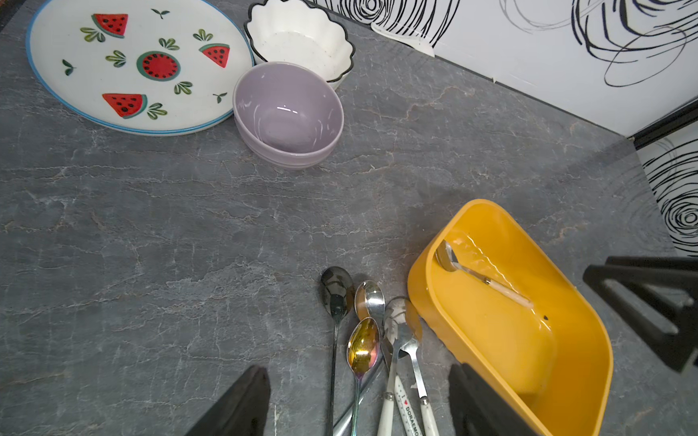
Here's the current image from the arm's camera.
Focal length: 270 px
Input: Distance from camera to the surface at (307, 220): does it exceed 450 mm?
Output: no
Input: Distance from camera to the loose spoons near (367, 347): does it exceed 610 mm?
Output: no
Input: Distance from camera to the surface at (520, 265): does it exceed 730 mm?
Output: no
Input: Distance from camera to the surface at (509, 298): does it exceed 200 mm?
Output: yes
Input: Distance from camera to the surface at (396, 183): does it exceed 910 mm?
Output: no
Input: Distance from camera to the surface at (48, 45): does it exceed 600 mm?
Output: no
